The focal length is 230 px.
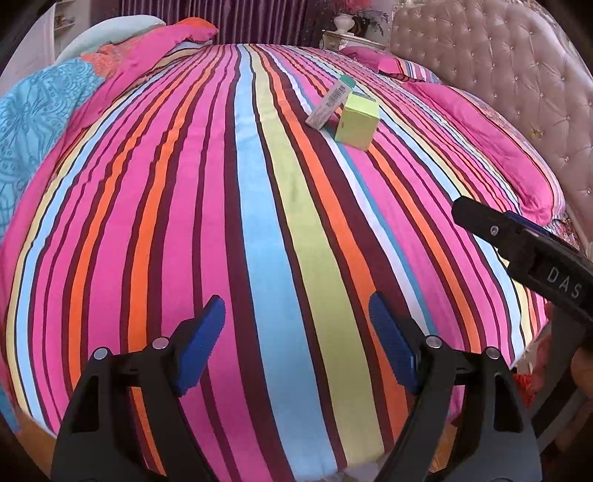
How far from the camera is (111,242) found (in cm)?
15.7

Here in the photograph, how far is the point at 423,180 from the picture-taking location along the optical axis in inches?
10.82

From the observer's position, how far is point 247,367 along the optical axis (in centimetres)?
12.7

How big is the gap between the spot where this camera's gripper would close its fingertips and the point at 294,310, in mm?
27

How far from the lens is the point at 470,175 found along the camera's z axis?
330mm

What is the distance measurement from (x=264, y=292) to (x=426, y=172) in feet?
0.94

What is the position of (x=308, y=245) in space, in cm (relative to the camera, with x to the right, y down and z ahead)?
(1.0, 0.3, 18.6)

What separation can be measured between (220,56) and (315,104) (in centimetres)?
61.5

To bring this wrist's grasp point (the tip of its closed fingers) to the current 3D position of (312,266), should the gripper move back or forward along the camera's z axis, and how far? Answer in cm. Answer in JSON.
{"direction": "forward", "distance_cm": 4.5}

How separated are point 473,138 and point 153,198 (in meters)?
0.80

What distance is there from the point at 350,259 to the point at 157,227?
169mm

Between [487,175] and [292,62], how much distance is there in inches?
27.66

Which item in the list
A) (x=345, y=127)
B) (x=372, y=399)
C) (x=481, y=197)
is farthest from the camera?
(x=481, y=197)

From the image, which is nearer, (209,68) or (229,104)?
(229,104)

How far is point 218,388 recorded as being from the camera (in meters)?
0.12

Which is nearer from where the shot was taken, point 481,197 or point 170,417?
point 170,417

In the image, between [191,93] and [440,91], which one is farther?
[440,91]

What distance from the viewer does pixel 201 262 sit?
163 millimetres

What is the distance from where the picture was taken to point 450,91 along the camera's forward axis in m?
0.56

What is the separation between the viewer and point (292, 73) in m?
0.50

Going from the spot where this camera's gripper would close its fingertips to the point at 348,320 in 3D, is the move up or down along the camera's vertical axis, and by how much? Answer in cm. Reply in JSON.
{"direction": "down", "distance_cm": 2.2}

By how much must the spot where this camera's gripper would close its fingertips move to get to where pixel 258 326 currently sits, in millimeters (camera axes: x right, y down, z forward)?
(-25, 22, 13)

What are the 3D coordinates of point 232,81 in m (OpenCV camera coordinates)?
(-0.142, -0.356, 0.404)

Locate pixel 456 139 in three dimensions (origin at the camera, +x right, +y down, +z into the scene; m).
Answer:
(0.421, -0.266, 0.445)

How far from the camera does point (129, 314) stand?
12.9 centimetres

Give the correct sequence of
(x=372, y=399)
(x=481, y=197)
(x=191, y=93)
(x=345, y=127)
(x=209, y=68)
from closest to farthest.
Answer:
1. (x=372, y=399)
2. (x=345, y=127)
3. (x=481, y=197)
4. (x=191, y=93)
5. (x=209, y=68)

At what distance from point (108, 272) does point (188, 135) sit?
0.671 feet
